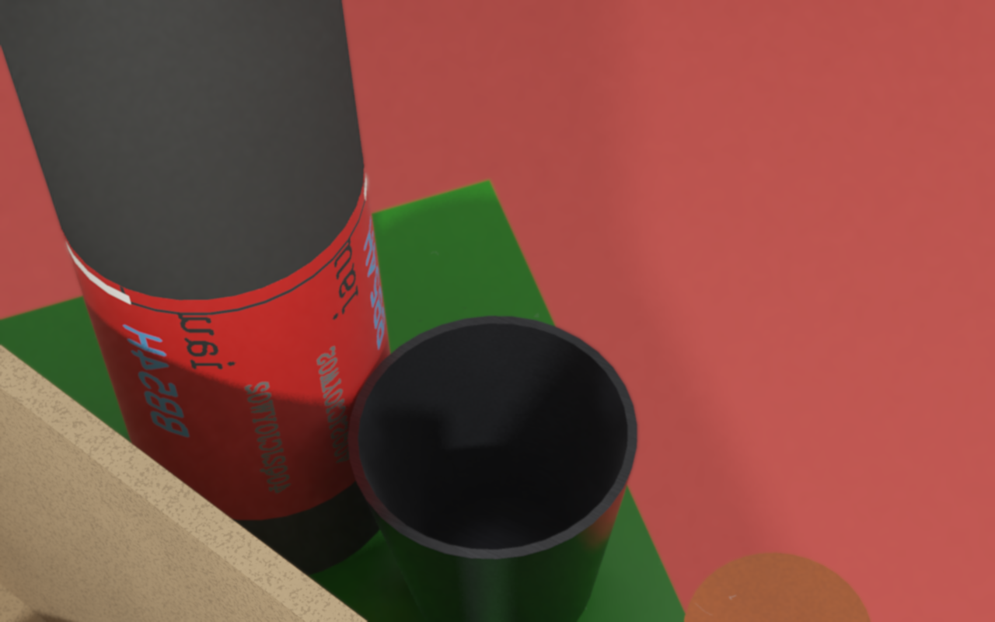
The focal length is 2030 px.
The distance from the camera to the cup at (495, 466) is 67.5 centimeters.
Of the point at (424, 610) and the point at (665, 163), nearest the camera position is the point at (424, 610).
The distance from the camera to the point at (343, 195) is 55.5 centimeters.
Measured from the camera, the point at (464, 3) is 199.9 centimeters away.
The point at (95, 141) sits 50.3 centimeters from the camera.
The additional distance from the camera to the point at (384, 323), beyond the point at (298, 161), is 10.6 centimeters.
